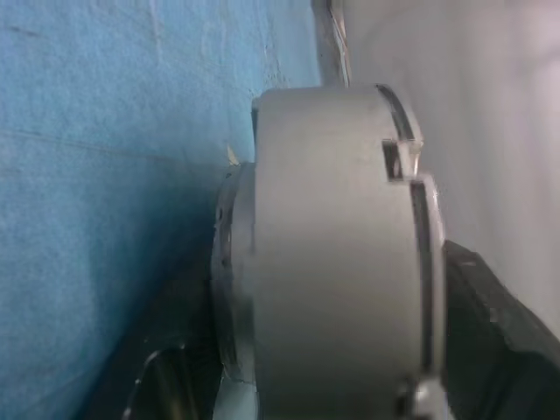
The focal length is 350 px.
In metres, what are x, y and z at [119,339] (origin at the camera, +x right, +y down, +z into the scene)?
(-0.033, 0.026, 0.067)

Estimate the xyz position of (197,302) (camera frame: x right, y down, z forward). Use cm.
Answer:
(-1.8, 1.9, 7.0)

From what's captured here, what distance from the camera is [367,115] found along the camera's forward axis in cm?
7.1

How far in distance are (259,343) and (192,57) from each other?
0.334 ft

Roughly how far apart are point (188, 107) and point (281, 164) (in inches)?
2.38

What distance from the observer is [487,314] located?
0.062 m

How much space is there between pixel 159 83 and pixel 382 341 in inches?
3.45

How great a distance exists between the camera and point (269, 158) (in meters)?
0.066

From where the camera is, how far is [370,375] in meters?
0.060

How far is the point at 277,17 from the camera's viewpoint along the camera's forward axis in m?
0.262

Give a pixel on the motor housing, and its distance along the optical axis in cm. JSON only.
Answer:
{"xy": [228, 281], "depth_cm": 7.1}

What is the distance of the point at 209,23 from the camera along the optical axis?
14.0 centimetres

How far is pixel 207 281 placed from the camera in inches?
2.98

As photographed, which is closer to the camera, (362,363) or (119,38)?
(362,363)

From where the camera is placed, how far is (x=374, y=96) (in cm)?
7.5

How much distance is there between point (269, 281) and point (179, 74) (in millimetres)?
81

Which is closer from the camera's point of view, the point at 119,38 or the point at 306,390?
the point at 306,390
